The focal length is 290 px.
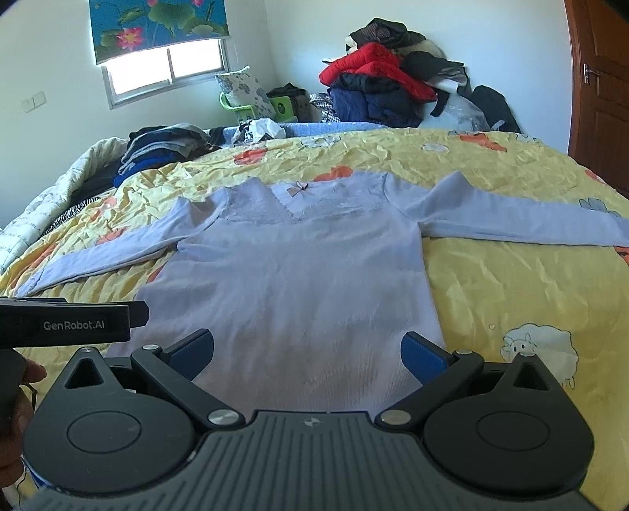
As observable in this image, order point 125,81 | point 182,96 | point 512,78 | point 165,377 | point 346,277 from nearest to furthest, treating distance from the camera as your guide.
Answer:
point 165,377 → point 346,277 → point 512,78 → point 125,81 → point 182,96

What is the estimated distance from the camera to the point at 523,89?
4.162 feet

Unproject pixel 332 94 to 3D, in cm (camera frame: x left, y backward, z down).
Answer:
(-12.7, -150.2, -97.8)

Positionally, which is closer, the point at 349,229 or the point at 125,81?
the point at 349,229

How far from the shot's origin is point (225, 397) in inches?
7.08

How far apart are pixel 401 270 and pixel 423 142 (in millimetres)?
484

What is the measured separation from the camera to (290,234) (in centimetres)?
34.0

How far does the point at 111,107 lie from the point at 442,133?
2118 millimetres

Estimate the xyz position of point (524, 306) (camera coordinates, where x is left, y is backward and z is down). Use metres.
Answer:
(-0.184, -0.200, 0.038)

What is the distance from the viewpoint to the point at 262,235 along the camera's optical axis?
349mm

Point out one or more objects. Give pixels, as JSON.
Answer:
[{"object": "brown door", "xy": [602, 90]}]

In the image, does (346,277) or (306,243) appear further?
(306,243)

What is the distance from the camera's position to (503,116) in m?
1.349

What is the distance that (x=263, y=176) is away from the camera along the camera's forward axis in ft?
1.715

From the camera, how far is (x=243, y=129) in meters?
0.903

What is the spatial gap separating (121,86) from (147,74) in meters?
0.231

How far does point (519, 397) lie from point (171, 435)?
0.080 m

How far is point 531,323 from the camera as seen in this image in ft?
0.610
